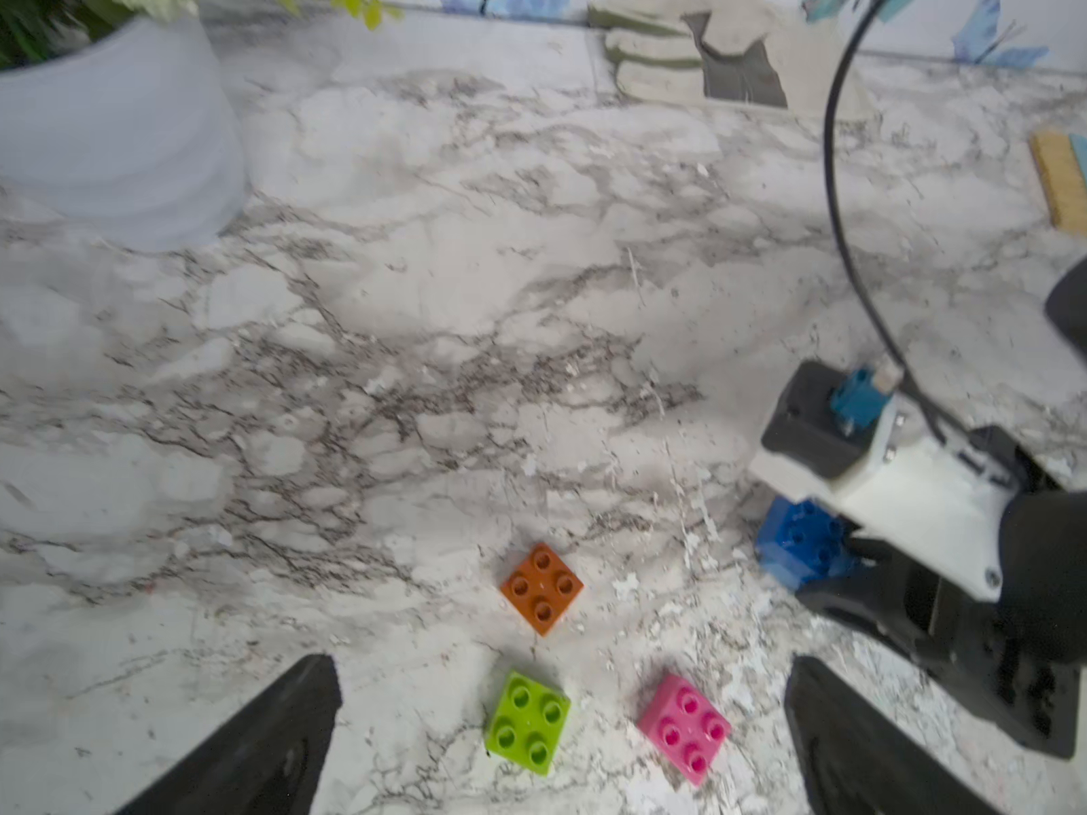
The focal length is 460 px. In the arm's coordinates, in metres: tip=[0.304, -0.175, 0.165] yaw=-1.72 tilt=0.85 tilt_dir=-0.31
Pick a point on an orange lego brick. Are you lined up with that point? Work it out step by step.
Orange lego brick: pixel (540, 587)
Going straight down, the gripper lands at: (499, 632)
Error right in the image: about 0.018 m
Error up in the image: about 0.020 m
Image right, in the arm's axes = (cos(yaw), sin(yaw)) = (cos(-1.72), sin(-1.72)) = (-0.149, -0.989)
Image up, in the arm's axes = (-sin(yaw), cos(yaw)) = (0.989, -0.149)
Move = error right * image right + error up * image up = 0.018 * (-0.149, -0.989) + 0.020 * (0.989, -0.149) = (0.017, -0.021) m
New position = tip + move = (0.304, -0.175) + (0.017, -0.021) = (0.321, -0.196) m
Distance to move = sqrt(0.017^2 + (-0.021)^2) = 0.027 m
Lined up (within 0.02 m)? 0.027 >= 0.02, so no
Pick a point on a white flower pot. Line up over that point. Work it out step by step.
White flower pot: pixel (109, 128)
Going straight down, the gripper lands at: (499, 632)
Error right in the image: about -0.178 m
Error up in the image: about 0.189 m
Image right, in the arm's axes = (cos(yaw), sin(yaw)) = (cos(-1.72), sin(-1.72)) = (-0.149, -0.989)
Image up, in the arm's axes = (-sin(yaw), cos(yaw)) = (0.989, -0.149)
Move = error right * image right + error up * image up = -0.178 * (-0.149, -0.989) + 0.189 * (0.989, -0.149) = (0.213, 0.148) m
New position = tip + move = (0.304, -0.175) + (0.213, 0.148) = (0.517, -0.027) m
Distance to move = sqrt(0.213^2 + 0.148^2) = 0.259 m
Lined up before moving (within 0.02 m)? 0.259 >= 0.02, so no
